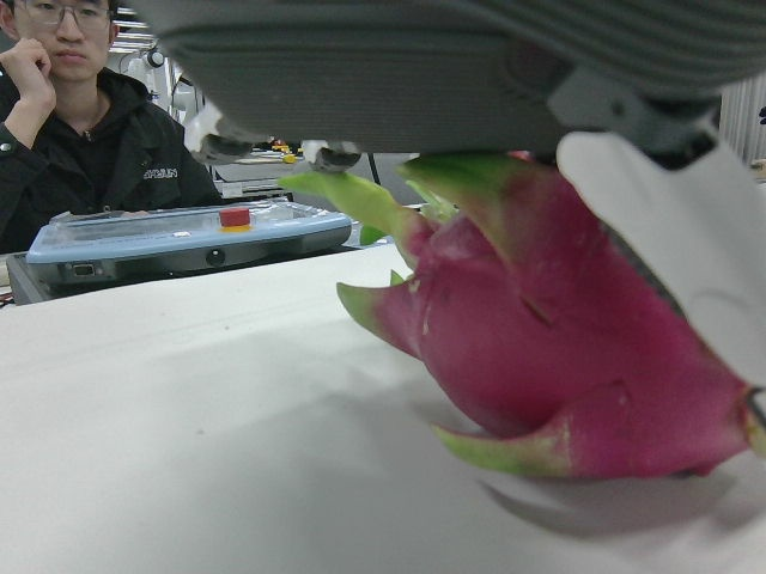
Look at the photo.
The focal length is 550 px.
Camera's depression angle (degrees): 16
